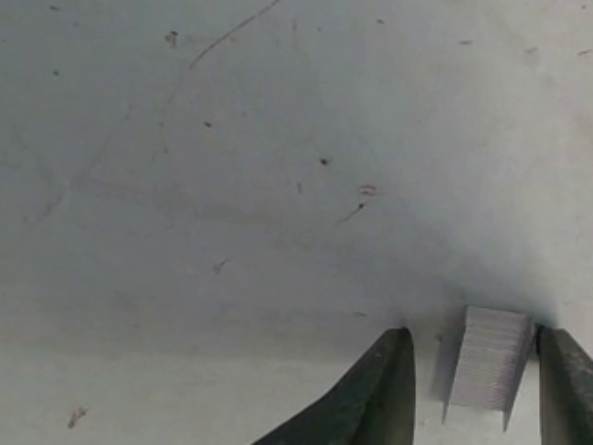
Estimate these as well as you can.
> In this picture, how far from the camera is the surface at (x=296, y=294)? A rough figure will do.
Somewhere near 148 mm.
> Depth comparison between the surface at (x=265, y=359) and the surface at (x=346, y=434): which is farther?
The surface at (x=265, y=359) is the farther one.
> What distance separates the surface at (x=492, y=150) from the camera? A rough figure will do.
I'd say 124 mm.
